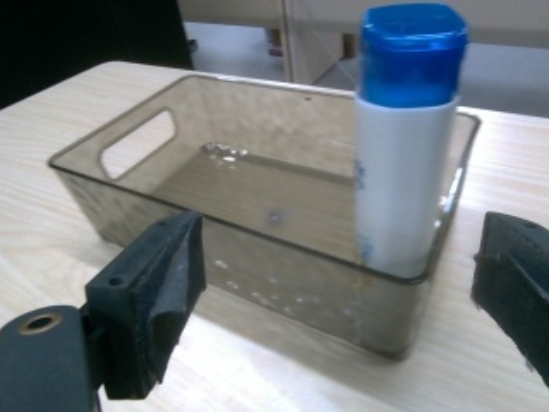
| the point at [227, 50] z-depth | 233.6 centimeters |
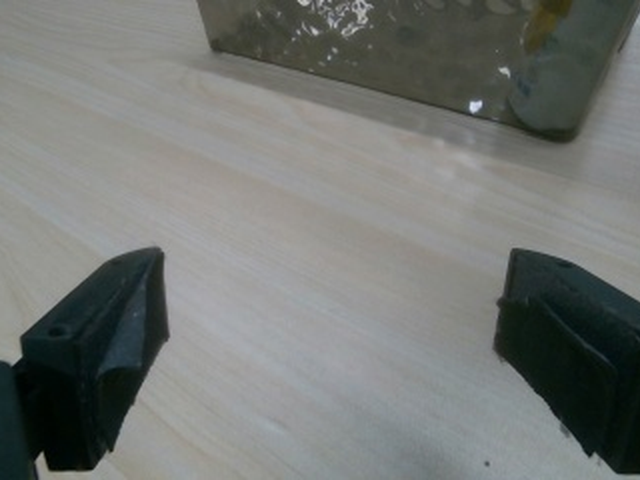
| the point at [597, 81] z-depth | 20.4 centimeters |
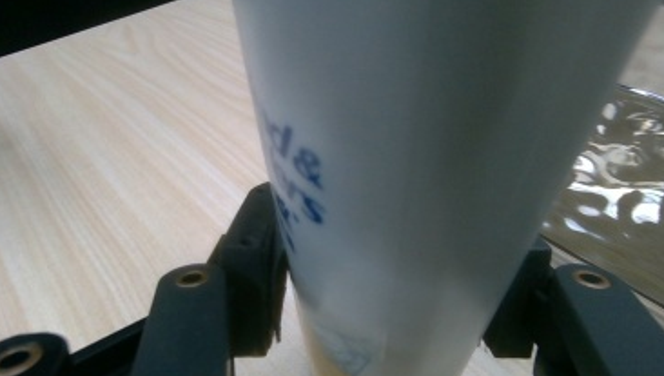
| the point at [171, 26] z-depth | 34.6 centimeters |
